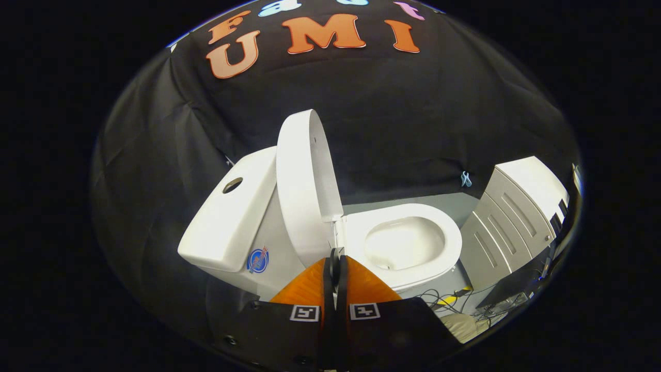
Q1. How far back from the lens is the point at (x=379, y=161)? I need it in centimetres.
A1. 102.5 cm

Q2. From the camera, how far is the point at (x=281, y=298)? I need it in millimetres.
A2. 77 mm

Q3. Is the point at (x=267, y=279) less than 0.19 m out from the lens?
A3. no

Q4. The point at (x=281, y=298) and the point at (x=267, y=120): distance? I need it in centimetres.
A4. 95.1 cm

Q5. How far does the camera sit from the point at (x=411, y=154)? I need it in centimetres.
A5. 99.5 cm

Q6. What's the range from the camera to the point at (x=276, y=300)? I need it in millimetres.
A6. 74 mm

